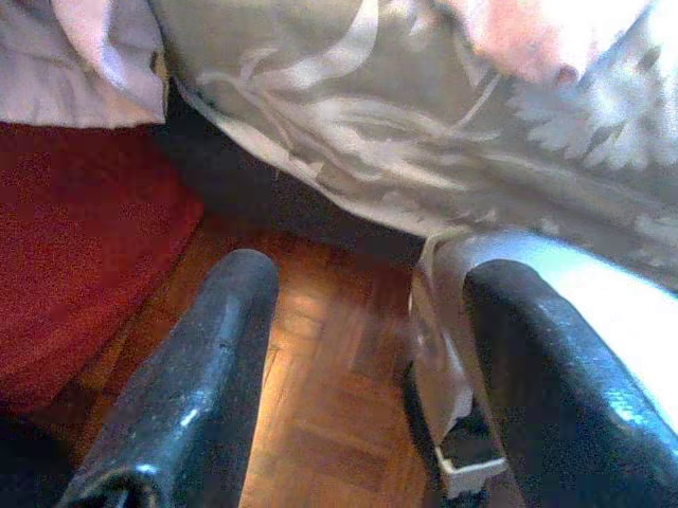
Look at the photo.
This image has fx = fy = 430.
### Find the distance between the surface at (583, 137) and the camera. A rough figure will do. Reply in plain English.
23cm, roughly.

### Less than 30cm from the camera: is that where the surface at (652, 126) is?
Yes

### Of the surface at (584, 333) and the surface at (645, 183), which is a longer way from the camera? Reply in plain English.
The surface at (645, 183), I'd say.

### Where along the depth axis is the surface at (389, 436), counting from the camera? A rough figure will do. Reply in plain English.
53cm.

### The surface at (146, 327) and the surface at (455, 198): which of them is farther from the lens? Reply in plain English.
That's the surface at (146, 327).

### what is distance between the surface at (146, 327) and the surface at (652, 126)
A rough figure will do. Reply in plain English.
roughly 58cm

### Give an estimate of the distance between the surface at (389, 436) and the surface at (584, 333). A rough figure will do. Reply in plain English.
About 51cm.

